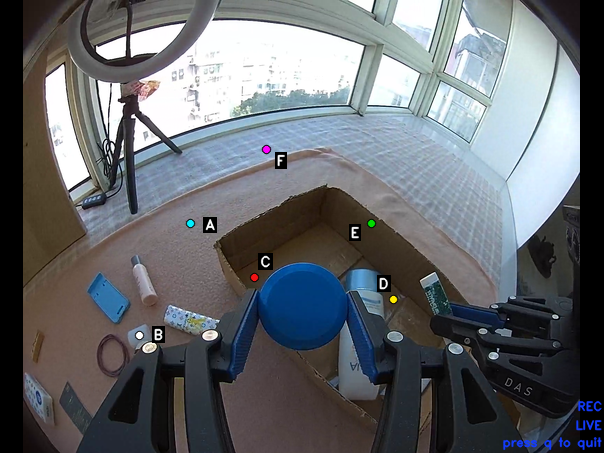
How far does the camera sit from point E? 26.1cm
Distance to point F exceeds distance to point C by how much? 21.3cm
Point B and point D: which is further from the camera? Point D
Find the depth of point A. 28.7cm
